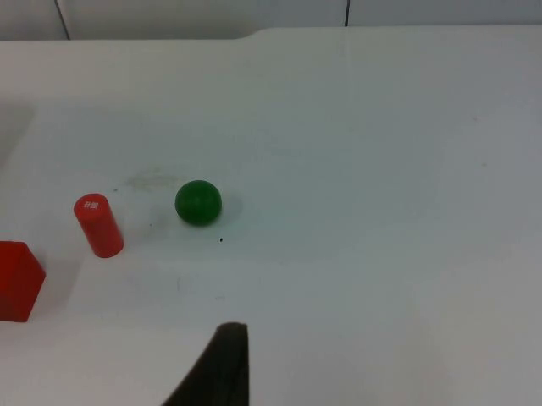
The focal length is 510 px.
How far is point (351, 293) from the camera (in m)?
0.446
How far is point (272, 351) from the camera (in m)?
0.412
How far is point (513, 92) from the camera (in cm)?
62.9
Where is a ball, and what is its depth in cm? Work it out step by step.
Pixel: (199, 202)
Edges: (174, 203), (222, 203)
Size in pixels = 222 - 174 = 48 px
Actual size ≈ 4.4 cm
Distance from the camera = focal length × actual size / size in pixels = 510 × 4.4 / 48 = 46.8 cm
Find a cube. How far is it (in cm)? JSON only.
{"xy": [17, 281], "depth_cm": 41.5}
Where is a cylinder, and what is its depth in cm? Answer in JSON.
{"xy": [100, 225], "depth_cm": 43.9}
